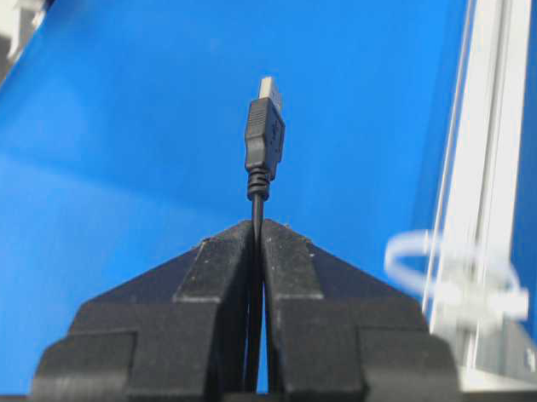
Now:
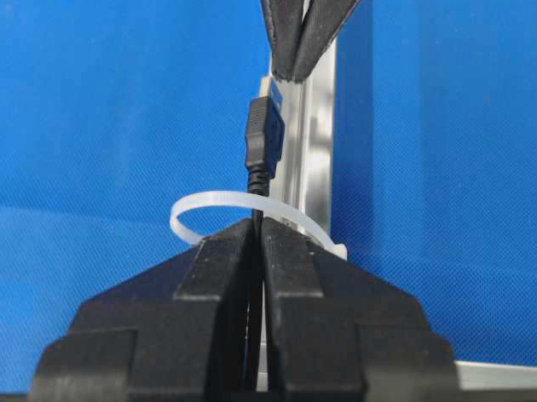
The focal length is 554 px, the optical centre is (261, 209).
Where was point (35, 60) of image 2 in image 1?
[235, 86]
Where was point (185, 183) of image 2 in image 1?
[363, 217]
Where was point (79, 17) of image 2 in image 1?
[276, 51]
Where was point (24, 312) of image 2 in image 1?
hidden
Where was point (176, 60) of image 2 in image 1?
[361, 100]
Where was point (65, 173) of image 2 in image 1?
hidden
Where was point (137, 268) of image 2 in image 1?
hidden
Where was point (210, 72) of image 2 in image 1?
[392, 116]
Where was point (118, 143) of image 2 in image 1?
[304, 171]
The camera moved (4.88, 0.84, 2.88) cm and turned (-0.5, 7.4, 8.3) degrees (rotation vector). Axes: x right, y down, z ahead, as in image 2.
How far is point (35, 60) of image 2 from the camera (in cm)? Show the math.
Same point in image 1: (235, 86)
Lens distortion: small
With the camera's turn undone = (235, 86) rotated by (0.5, -7.4, -8.3) degrees = (144, 89)
Shift in x = 144 - 35 = 109 px
Pixels from centre = 144 - 261 = -117 px
Depth = (focal length * move right - pixels from centre * move ahead) / shift = (554 * 4.88 - (-117) * 2.88) / 109 = (2703.52 - (-336.96)) / 109 = 3040.48 / 109 = 27.9 cm
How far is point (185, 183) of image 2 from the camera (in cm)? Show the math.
Same point in image 1: (363, 217)
Lens distortion: small
With the camera's turn undone = (363, 217) rotated by (0.5, -7.4, -8.3) degrees = (290, 203)
Shift in x = 290 - 185 = 105 px
Pixels from centre = 290 - 261 = 29 px
Depth = (focal length * move right - pixels from centre * move ahead) / shift = (554 * 4.88 - 29 * 2.88) / 105 = (2703.52 - 83.52) / 105 = 2620 / 105 = 25.0 cm
